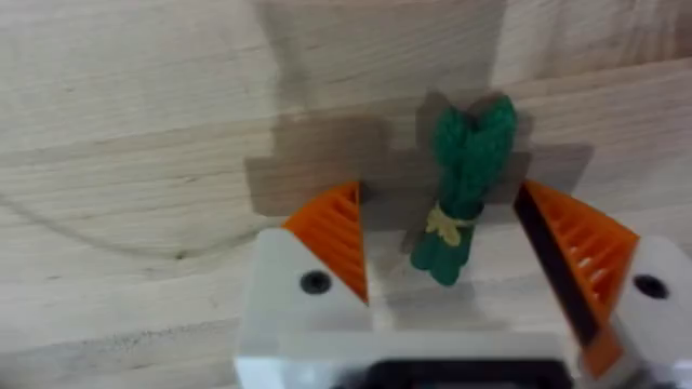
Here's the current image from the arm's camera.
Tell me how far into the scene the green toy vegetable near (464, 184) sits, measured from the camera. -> 18.7 cm.
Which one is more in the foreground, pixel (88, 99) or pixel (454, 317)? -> Pixel (88, 99).
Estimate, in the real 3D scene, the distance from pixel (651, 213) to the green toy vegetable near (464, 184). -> 11.9 cm.
